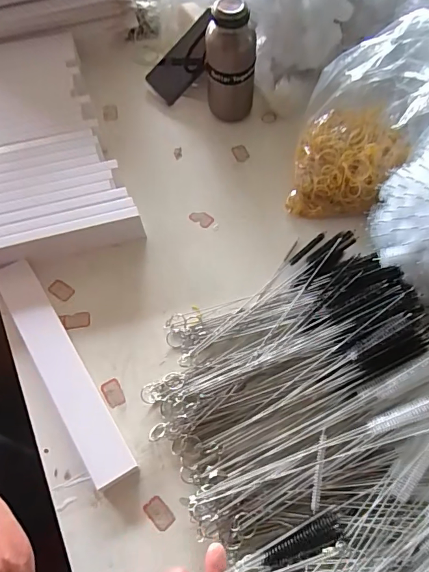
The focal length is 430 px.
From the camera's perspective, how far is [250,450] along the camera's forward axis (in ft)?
1.543

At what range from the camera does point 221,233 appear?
26.08 inches

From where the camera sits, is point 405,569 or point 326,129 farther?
point 326,129

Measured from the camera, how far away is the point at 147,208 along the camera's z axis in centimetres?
69.4

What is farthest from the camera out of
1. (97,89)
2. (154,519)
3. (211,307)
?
(97,89)

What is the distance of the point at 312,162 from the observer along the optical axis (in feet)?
2.088

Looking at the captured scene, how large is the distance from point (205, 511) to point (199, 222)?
1.344 ft

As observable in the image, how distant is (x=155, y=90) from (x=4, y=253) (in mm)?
404

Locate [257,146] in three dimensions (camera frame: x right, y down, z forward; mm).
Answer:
(73, -224, 734)

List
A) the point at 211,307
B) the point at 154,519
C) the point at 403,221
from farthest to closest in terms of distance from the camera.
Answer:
the point at 211,307, the point at 403,221, the point at 154,519

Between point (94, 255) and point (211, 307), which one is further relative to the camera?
point (94, 255)

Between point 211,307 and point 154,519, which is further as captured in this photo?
point 211,307

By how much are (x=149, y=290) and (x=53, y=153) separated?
26.1 centimetres

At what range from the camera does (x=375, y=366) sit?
470mm

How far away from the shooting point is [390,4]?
0.696 meters

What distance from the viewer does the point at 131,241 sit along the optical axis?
0.645m

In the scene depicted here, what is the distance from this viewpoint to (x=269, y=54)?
29.11 inches

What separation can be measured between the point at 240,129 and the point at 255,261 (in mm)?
269

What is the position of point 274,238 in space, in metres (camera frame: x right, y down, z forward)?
(0.090, -0.067, 0.642)

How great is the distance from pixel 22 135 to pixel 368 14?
571 mm

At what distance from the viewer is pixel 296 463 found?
44.8 cm

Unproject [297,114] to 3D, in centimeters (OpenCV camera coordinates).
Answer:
(14.1, -28.1, 75.1)

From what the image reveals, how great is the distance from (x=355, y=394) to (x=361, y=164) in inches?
12.84
